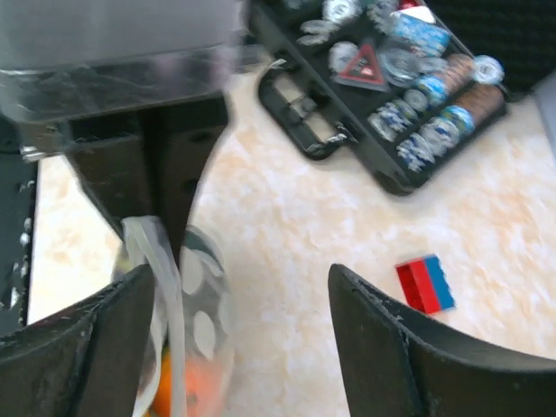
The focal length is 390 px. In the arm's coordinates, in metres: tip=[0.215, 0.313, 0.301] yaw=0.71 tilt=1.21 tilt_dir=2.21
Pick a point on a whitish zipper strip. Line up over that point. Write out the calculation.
Whitish zipper strip: pixel (162, 271)
Where the gripper would land: (211, 306)
Offset right in the picture ≈ -0.030 m
Offset up in the picture ≈ 0.001 m
Picture right, in the arm's axes = (cos(yaw), sin(yaw)) = (cos(0.71), sin(0.71)) = (0.758, 0.652)
Picture up, in the arm's axes = (-sin(yaw), cos(yaw)) = (-0.652, 0.758)
Move = offset right × picture right + offset up × picture up = -0.030 × (0.758, 0.652) + 0.001 × (-0.652, 0.758) = (-0.023, -0.019) m
Goal = tip + move = (0.215, 0.313) + (-0.023, -0.019) = (0.192, 0.294) m
Distance to move = √((-0.023)² + (-0.019)²) = 0.030 m
Lined up before moving (within 0.02 m)? 0.030 ≥ 0.02, so no
